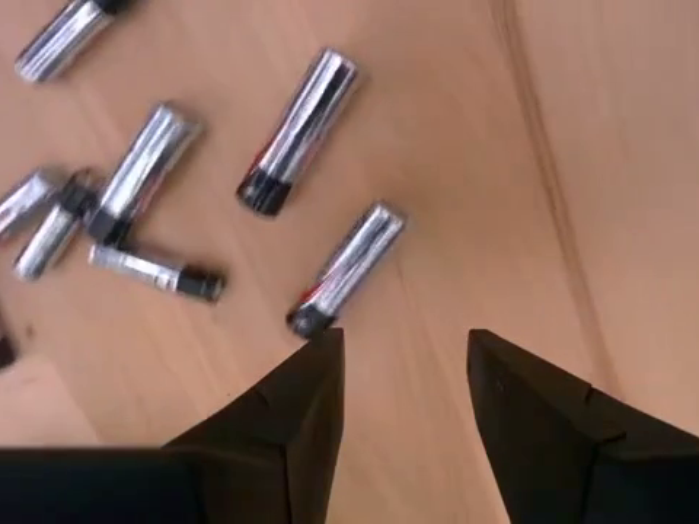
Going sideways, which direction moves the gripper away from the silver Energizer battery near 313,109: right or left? right
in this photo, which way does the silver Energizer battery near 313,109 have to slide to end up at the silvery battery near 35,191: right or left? left
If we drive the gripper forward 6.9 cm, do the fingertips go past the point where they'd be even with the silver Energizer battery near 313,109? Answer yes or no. yes
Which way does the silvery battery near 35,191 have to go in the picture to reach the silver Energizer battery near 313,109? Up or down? up
